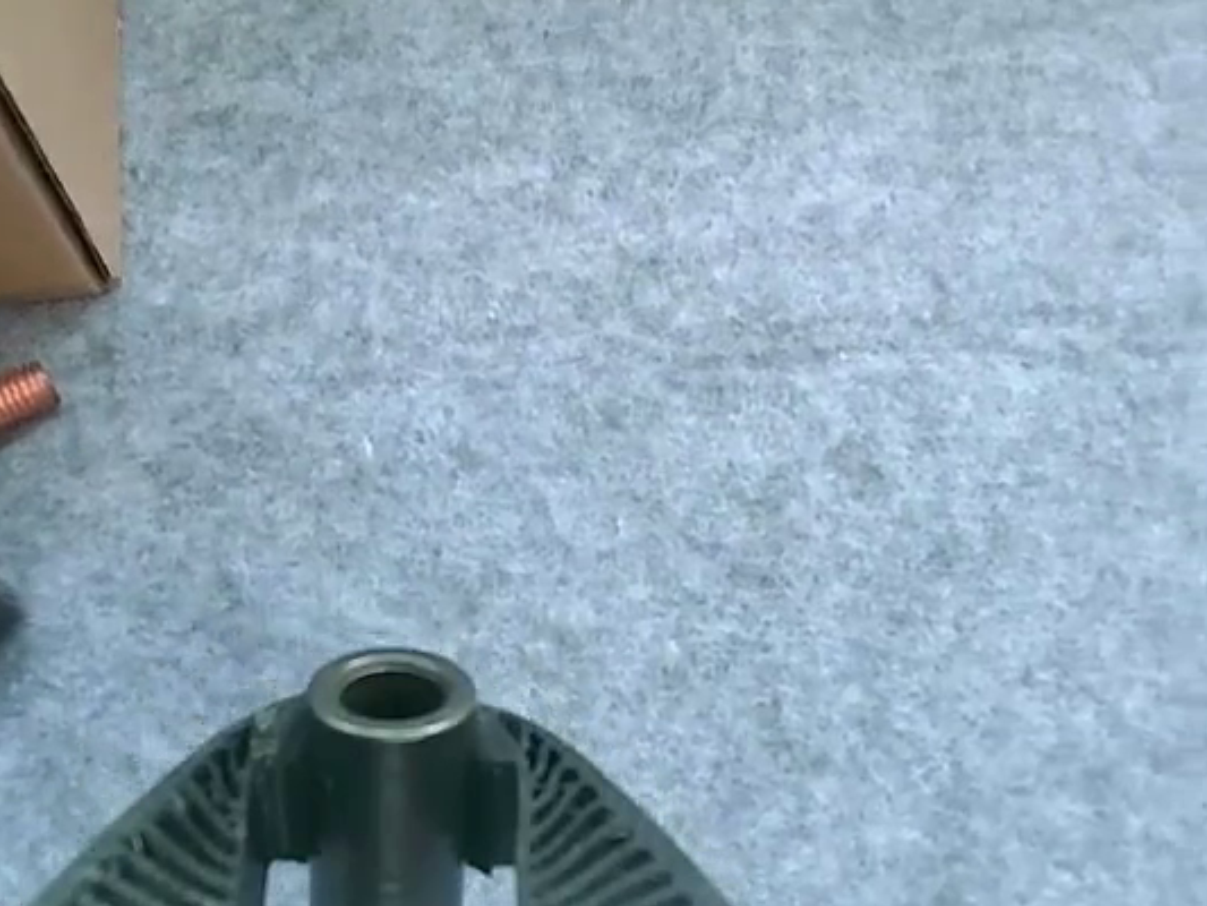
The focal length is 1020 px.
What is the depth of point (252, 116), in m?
0.209
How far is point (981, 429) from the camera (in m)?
0.185
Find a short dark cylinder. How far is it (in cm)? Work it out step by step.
Pixel: (390, 723)
Edge pixels: (322, 817), (463, 817)
Size in pixels = 463 - 322 = 141 px
Physical size ≈ 1.5 cm
Depth = focal length · physical size / size in pixels = 1020 · 1.5 / 141 = 10.9 cm
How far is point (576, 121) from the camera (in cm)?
20.8
